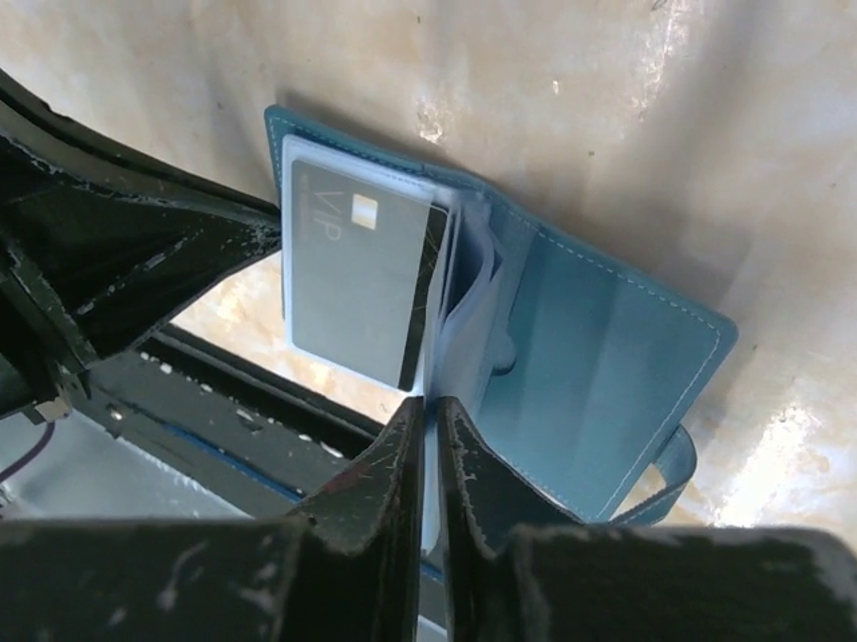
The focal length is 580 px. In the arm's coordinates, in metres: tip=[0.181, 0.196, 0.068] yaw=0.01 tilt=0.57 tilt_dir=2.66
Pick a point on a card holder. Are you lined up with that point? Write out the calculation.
Card holder: pixel (579, 353)
Spot straight below the gripper: (509, 313)
Offset right in the picture ≈ 0.024 m
Offset up in the picture ≈ -0.009 m
Picture right, in the arm's axes = (cos(yaw), sin(yaw)) = (cos(0.01), sin(0.01)) = (1.000, 0.010)
Picture up, in the arm's axes = (-sin(yaw), cos(yaw)) = (-0.010, 1.000)
Move = offset right × picture right + offset up × picture up = 0.024 × (1.000, 0.010) + (-0.009) × (-0.010, 1.000) = (0.024, -0.009) m
Target = tip + move = (0.181, 0.196) + (0.024, -0.009) = (0.205, 0.187) m
Distance to move = √(0.024² + (-0.009)²) = 0.026 m
Lined up (within 0.02 m)? 0.026 ≥ 0.02, so no
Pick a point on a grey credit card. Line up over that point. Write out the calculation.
Grey credit card: pixel (366, 233)
Spot straight below the gripper: (509, 313)
Offset right in the picture ≈ -0.051 m
Offset up in the picture ≈ 0.018 m
Picture right, in the arm's axes = (cos(yaw), sin(yaw)) = (cos(0.01), sin(0.01)) = (1.000, 0.010)
Picture up, in the arm's axes = (-sin(yaw), cos(yaw)) = (-0.010, 1.000)
Move = offset right × picture right + offset up × picture up = -0.051 × (1.000, 0.010) + 0.018 × (-0.010, 1.000) = (-0.051, 0.017) m
Target = tip + move = (0.181, 0.196) + (-0.051, 0.017) = (0.130, 0.213) m
Distance to move = √((-0.051)² + 0.017²) = 0.054 m
Lined up before the move (within 0.02 m)? 0.054 ≥ 0.02, so no
